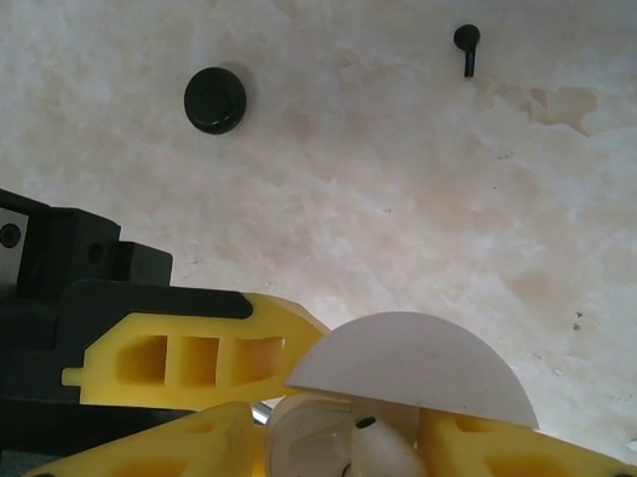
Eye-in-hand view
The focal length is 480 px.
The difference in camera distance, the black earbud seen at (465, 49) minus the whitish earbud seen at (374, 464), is 22.6 centimeters.
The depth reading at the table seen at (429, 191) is 32.3 centimeters.
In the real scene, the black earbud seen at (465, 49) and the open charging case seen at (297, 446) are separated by 28.7 centimeters, point to point.
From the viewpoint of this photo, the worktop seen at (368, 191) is 33.7 centimeters away.
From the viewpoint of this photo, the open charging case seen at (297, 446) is 8.7 centimeters away.
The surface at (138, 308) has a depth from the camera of 10.6 centimeters.
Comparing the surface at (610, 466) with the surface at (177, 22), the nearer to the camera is the surface at (610, 466).
